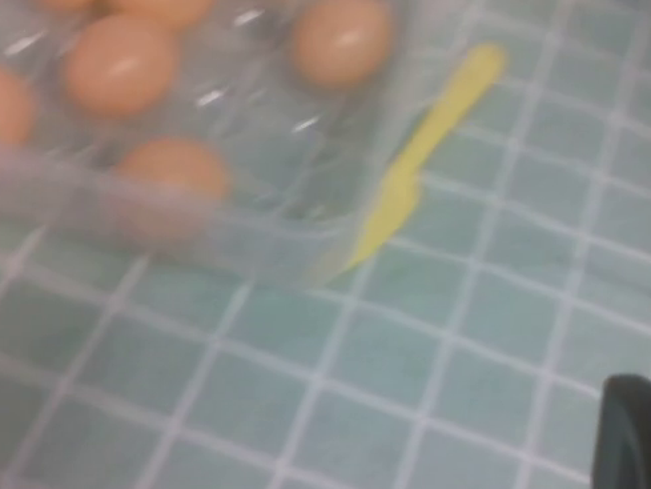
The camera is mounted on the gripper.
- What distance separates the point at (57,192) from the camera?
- Around 0.344 meters.
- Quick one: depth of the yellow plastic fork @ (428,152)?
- Around 0.407 meters.
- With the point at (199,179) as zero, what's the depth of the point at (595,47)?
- Around 0.097 meters.
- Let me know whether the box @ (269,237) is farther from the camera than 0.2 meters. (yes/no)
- Yes.
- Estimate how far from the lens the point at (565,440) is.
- Around 0.337 meters.
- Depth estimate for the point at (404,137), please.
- Around 0.413 meters.
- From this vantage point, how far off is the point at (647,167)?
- Around 0.420 meters.
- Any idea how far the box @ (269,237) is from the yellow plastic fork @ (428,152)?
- Around 0.119 meters.
